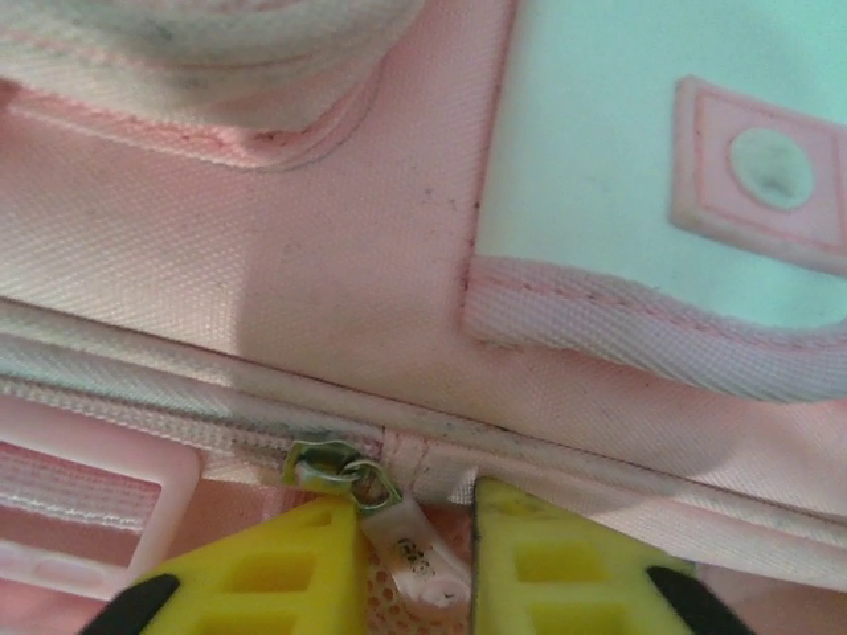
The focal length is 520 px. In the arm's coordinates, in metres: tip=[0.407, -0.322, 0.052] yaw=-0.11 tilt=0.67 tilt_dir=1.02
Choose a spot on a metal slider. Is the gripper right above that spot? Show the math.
Metal slider: at (331, 466)
Going straight down, the gripper lands at: (423, 511)
Gap right in the picture ~ -0.018 m
Gap up in the picture ~ 0.011 m
Picture right, in the arm's axes = (cos(yaw), sin(yaw)) = (cos(-0.11), sin(-0.11)) = (0.994, -0.110)
Picture up, in the arm's axes = (-sin(yaw), cos(yaw)) = (0.110, 0.994)
Move = gap right * picture right + gap up * picture up = -0.018 * (0.994, -0.110) + 0.011 * (0.110, 0.994) = (-0.017, 0.013) m
New position = tip + move = (0.407, -0.322) + (-0.017, 0.013) = (0.390, -0.309) m
Length of the move = sqrt((-0.017)**2 + 0.013**2) = 0.021 m
Lined up (within 0.02 m)? 0.021 >= 0.02, so no
